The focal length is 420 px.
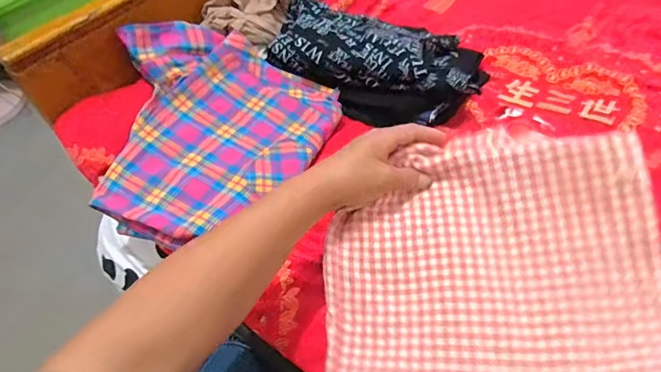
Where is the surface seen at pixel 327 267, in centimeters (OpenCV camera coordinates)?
(-0.4, 7.9, 39.9)

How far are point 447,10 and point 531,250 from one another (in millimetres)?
676

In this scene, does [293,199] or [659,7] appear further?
[659,7]

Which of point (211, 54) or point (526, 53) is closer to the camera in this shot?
point (211, 54)

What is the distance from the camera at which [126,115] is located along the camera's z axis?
0.557m

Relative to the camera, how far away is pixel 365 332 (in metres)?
0.376

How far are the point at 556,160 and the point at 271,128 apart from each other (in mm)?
354

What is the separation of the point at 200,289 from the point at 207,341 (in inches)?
1.76

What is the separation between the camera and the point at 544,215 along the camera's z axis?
0.370 metres

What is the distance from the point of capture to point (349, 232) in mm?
407

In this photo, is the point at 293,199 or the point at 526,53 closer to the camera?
the point at 293,199

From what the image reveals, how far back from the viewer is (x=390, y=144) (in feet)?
1.329

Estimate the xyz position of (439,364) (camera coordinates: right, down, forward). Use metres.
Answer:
(0.091, 0.150, 0.343)

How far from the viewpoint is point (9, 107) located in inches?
63.62

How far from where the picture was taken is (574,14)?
84.0 centimetres

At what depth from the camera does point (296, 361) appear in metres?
0.423

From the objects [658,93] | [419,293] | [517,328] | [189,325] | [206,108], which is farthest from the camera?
[658,93]

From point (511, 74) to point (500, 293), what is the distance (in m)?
0.526

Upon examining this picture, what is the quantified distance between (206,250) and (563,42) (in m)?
0.755

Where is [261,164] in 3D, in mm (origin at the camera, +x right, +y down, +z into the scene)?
(-88, -26, 536)

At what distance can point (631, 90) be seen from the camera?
0.675 metres

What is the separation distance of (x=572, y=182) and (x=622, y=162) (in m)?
0.038

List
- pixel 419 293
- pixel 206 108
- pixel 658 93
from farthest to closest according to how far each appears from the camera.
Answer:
pixel 658 93 → pixel 206 108 → pixel 419 293
